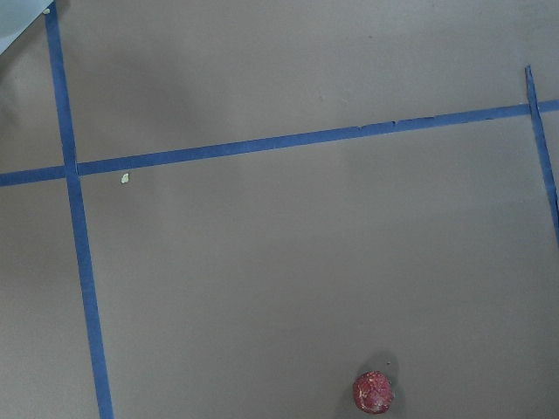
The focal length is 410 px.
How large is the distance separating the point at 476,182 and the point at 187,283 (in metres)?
0.259

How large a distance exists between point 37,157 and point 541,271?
428mm

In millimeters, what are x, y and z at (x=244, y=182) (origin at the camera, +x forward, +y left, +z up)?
(328, 28, 23)

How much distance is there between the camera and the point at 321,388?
324 millimetres

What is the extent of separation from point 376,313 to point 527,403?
15.6 cm

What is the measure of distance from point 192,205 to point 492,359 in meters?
0.282

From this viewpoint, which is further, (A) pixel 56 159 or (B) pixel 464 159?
(B) pixel 464 159

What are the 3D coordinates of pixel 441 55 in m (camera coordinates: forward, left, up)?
(0.358, -0.143, 0.138)

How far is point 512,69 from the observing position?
1.200ft

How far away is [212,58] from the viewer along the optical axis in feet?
1.089

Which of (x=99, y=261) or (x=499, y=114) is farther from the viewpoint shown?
(x=499, y=114)

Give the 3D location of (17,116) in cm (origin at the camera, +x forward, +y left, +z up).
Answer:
(31.0, 20.1, 7.3)

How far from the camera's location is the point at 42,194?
30.8cm

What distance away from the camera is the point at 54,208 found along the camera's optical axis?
0.309 m

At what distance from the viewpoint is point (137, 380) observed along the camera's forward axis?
308 millimetres

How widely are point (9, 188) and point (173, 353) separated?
17.6 cm

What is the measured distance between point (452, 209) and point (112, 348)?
0.974 ft

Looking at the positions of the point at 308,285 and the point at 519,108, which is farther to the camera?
the point at 519,108

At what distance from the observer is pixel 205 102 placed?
329 mm

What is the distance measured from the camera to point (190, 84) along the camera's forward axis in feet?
1.077

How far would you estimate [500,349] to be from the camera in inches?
13.61
